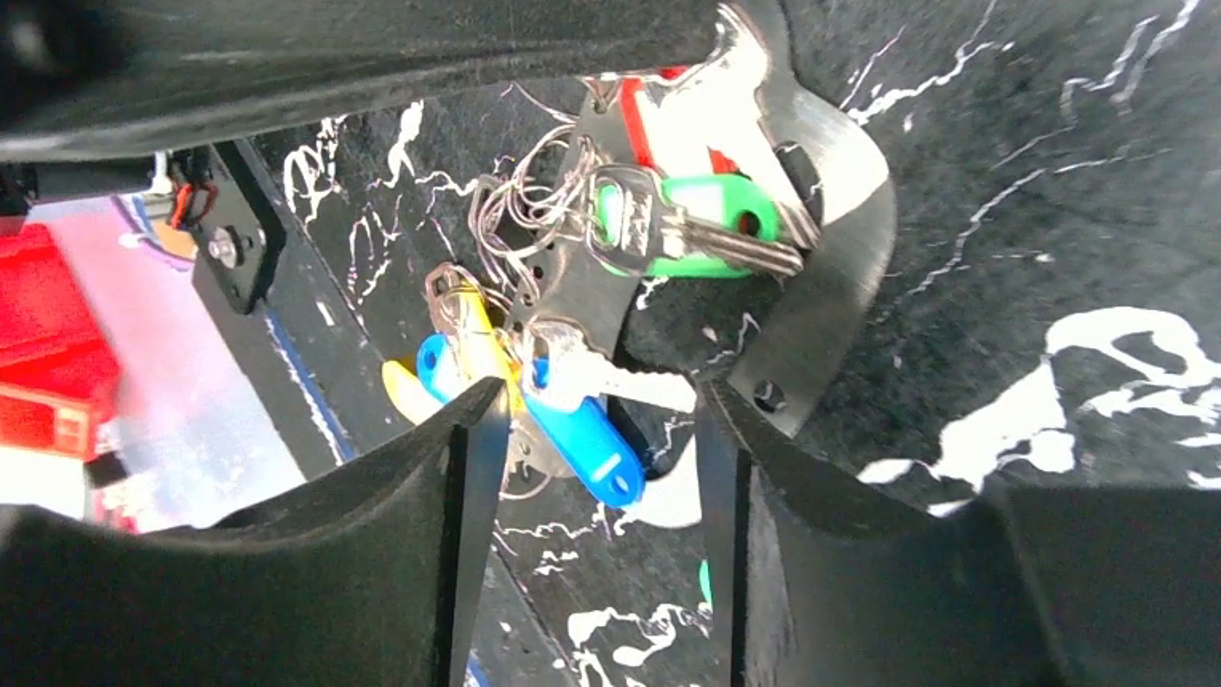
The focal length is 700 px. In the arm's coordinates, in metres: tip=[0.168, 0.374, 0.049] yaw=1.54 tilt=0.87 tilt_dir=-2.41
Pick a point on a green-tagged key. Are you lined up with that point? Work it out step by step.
Green-tagged key: pixel (676, 227)
Spot straight below the gripper: (683, 352)
Error right in the image ≈ 0.005 m
Error up in the image ≈ 0.033 m
Image right, in the arm's axes = (cos(yaw), sin(yaw)) = (cos(1.54), sin(1.54)) = (0.031, 1.000)
Image up, in the arm's axes = (-sin(yaw), cos(yaw)) = (-1.000, 0.031)
Move = error right × image right + error up × image up = 0.005 × (0.031, 1.000) + 0.033 × (-1.000, 0.031) = (-0.033, 0.006) m
New position = tip + move = (0.168, 0.374) + (-0.033, 0.006) = (0.135, 0.380) m
Distance to move = √((-0.033)² + 0.006²) = 0.034 m
Lined up (within 0.02 m)? 0.034 ≥ 0.02, so no
